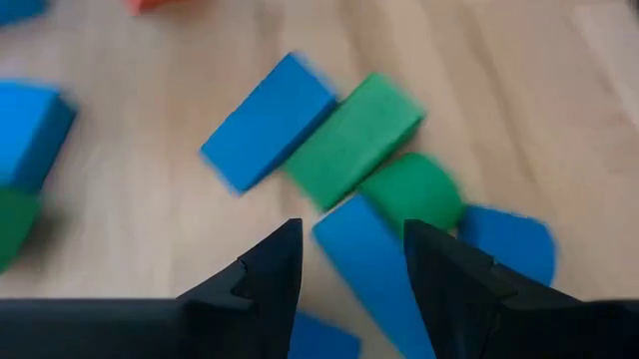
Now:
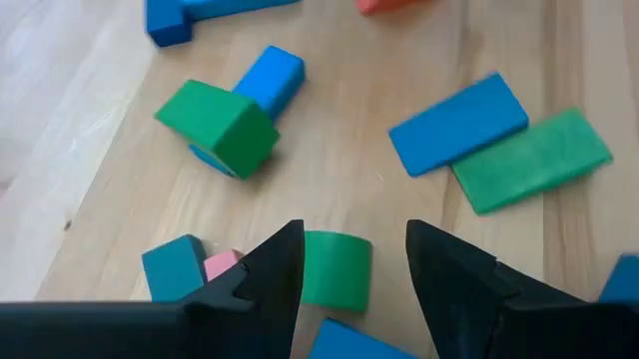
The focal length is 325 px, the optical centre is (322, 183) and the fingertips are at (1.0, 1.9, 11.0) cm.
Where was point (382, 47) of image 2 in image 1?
[167, 48]
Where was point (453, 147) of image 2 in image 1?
[273, 146]
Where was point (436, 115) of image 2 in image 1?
[244, 116]
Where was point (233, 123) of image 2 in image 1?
out of view
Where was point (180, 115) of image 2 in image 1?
out of view
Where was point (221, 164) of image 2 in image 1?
out of view
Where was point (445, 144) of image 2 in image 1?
[264, 145]
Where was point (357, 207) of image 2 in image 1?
[182, 253]
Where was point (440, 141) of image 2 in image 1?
[257, 143]
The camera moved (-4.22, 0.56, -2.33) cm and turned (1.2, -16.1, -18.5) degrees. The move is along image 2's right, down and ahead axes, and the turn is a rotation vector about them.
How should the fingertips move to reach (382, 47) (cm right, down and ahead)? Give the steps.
In image 1: (167, 48)
Lens distortion: small
With the camera's turn undone = (167, 48) rotated by (-1.2, 16.1, 18.5) degrees = (312, 40)
Disparity in x = 312 − 382 = -70 px
Pixels from centre = 312 − 322 = -10 px
Depth = (focal length × move right − pixels from centre × move ahead) ÷ disparity = (325 × (-4.22) − (-10) × (-2.33)) ÷ (-70) = (-1371.5 − 23.3) ÷ (-70) = -1394.8 ÷ (-70) = 19.9 cm
Right of the camera = (x − centre x) × depth ÷ focal length = (382 − 322) × 19.9 ÷ 325 = 3.7 cm
Down from the camera = (y − centre y) × depth ÷ focal length = (47 − 183) × 19.9 ÷ 325 = -8.3 cm
Offset = (right, down, depth) − fingertips = (3.7, -8.3, 19.9) − (1.0, 1.9, 11.0) = (2.7, -10.2, 8.9) cm
Is that point where the fingertips would close? no
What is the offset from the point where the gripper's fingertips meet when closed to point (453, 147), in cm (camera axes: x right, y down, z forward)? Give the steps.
In image 1: (273, 146)
Lens distortion: small
With the camera's turn undone = (273, 146) rotated by (-1.2, 16.1, 18.5) degrees = (377, 154)
Disparity in x = 377 − 453 = -76 px
Pixels from centre = 377 − 322 = 55 px
Depth = (focal length × move right − pixels from centre × move ahead) ÷ disparity = (325 × (-4.22) − 55 × (-2.33)) ÷ (-76) = (-1371.5 − (-128.15)) ÷ (-76) = -1243.35 ÷ (-76) = 16.4 cm
Right of the camera = (x − centre x) × depth ÷ focal length = (453 − 322) × 16.4 ÷ 325 = 6.6 cm
Down from the camera = (y − centre y) × depth ÷ focal length = (147 − 183) × 16.4 ÷ 325 = -1.8 cm
Offset = (right, down, depth) − fingertips = (6.6, -1.8, 16.4) − (1.0, 1.9, 11.0) = (5.6, -3.7, 5.4) cm
Is that point where the fingertips would close? no
